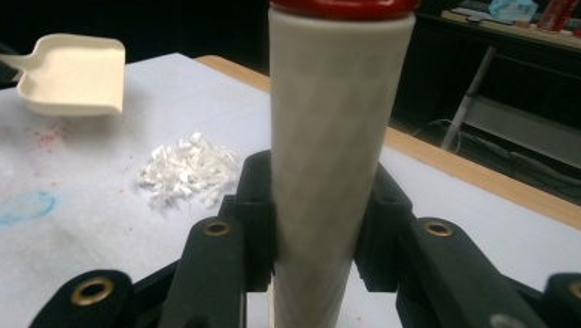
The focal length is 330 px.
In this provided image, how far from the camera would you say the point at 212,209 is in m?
0.334

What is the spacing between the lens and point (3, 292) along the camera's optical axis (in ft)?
0.779

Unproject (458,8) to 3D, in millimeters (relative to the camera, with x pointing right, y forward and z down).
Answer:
(613, 1201, -571)

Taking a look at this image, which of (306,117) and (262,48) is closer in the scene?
(306,117)

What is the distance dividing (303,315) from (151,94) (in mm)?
521

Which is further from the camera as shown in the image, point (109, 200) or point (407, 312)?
point (109, 200)

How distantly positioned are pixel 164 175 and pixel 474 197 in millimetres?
372

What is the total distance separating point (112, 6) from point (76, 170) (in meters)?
1.040

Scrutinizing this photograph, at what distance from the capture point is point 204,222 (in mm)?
74

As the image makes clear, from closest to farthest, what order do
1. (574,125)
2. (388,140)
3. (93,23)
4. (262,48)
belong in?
(388,140) → (93,23) → (574,125) → (262,48)

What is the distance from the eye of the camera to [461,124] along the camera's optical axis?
158.2 centimetres

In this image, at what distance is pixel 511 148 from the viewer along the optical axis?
1779mm

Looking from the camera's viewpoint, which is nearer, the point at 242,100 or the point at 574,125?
the point at 242,100

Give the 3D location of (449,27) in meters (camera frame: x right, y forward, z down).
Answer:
(0.497, 1.028, -0.428)

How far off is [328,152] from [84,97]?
1.373 feet

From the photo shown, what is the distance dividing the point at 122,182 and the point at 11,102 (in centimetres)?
27.4

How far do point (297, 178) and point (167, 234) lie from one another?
0.874 feet

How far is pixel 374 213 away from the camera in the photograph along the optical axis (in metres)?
0.078

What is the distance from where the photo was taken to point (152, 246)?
28.7cm

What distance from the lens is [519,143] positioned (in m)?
1.508

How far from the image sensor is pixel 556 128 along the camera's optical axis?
1.405 metres

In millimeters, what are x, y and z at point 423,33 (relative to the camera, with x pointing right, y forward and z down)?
(689, 1694, -675)

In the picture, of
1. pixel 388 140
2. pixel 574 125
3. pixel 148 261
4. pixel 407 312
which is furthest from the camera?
pixel 574 125
